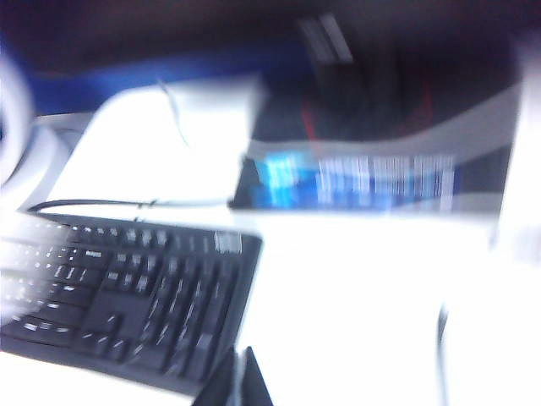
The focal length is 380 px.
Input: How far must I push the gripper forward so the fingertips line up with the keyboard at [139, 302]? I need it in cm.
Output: about 18.4 cm
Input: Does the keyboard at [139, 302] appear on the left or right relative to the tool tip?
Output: left
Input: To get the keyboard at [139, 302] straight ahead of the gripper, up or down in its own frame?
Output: down
